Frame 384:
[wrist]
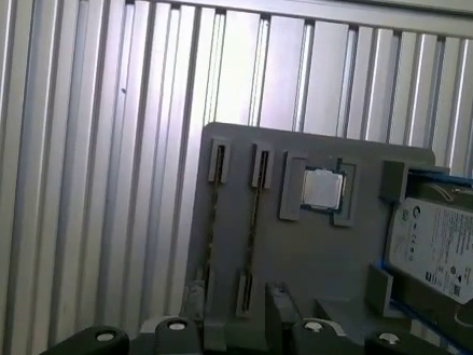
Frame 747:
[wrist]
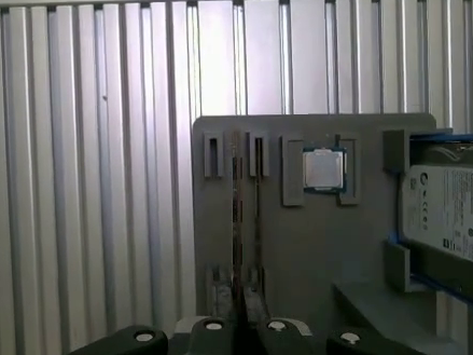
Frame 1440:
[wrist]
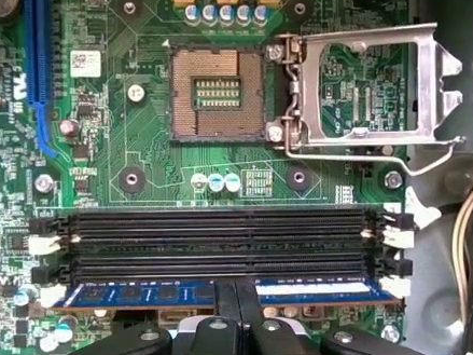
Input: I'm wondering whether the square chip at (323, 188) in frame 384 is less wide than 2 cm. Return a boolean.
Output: false
